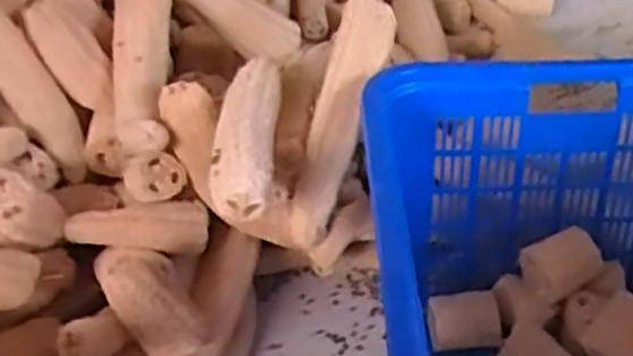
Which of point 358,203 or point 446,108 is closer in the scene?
point 446,108

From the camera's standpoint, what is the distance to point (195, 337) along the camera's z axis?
1051 millimetres

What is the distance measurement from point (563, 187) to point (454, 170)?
6.52 inches

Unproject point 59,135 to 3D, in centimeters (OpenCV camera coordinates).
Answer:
(-37.5, -6.3, 117.6)

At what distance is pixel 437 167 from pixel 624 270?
0.351 meters

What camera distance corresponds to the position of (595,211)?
3.777ft

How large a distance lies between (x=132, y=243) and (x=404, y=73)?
0.449 metres

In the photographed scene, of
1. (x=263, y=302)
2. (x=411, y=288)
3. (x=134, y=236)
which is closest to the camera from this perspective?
(x=411, y=288)

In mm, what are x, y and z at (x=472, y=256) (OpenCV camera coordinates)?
(245, 123, 1224)

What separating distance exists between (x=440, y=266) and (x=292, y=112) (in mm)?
364

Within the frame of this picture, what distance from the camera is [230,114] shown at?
102.0cm

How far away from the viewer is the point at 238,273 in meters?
1.148

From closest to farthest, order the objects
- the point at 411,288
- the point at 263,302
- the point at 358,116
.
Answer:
the point at 411,288, the point at 358,116, the point at 263,302

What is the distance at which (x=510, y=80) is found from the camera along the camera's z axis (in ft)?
3.456

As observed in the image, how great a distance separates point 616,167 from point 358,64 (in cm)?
40.9

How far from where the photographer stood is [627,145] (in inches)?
43.11

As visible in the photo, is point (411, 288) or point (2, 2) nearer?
point (411, 288)

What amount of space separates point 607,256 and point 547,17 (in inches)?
45.56

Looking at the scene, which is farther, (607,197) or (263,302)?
(263,302)

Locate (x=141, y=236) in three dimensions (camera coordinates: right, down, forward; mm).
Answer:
(-243, 80, 1125)

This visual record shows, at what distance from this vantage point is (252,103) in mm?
1014

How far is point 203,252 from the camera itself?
113.2 cm

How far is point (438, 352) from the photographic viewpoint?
44.28 inches
